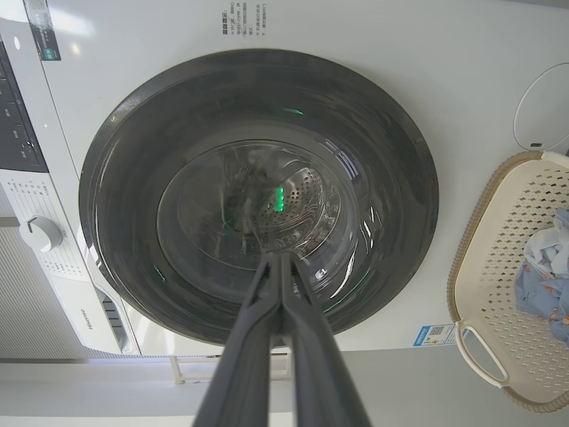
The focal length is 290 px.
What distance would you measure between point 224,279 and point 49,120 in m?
0.320

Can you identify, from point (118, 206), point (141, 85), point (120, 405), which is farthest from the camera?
point (120, 405)

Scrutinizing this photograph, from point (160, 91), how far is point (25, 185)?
0.777 feet

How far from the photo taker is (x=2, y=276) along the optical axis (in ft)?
3.609

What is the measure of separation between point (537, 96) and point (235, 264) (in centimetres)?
46.9

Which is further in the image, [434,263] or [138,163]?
[434,263]

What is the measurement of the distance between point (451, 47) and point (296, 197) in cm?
25.5

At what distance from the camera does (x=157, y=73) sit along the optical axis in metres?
0.299

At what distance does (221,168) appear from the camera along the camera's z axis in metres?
0.381

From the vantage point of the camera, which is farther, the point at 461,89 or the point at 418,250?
the point at 418,250

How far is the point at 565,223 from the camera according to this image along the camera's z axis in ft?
1.205

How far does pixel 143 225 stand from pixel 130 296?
0.393 feet

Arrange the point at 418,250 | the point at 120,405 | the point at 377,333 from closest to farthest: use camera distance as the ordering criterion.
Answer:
the point at 418,250 → the point at 377,333 → the point at 120,405

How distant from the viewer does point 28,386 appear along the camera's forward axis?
1275 millimetres

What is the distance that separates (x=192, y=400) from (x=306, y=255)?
3.740ft

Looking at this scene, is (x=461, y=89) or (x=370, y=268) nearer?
(x=461, y=89)

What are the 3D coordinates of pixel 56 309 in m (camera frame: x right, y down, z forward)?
(-1.007, 0.426, 1.220)

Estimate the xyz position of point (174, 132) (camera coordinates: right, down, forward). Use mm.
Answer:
(-116, -85, 303)

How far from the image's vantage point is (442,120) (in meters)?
0.358

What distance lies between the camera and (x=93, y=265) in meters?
0.420

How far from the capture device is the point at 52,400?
1217 millimetres

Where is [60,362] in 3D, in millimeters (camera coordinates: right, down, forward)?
(-1145, 760, 1405)

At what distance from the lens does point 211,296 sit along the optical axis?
18.49 inches
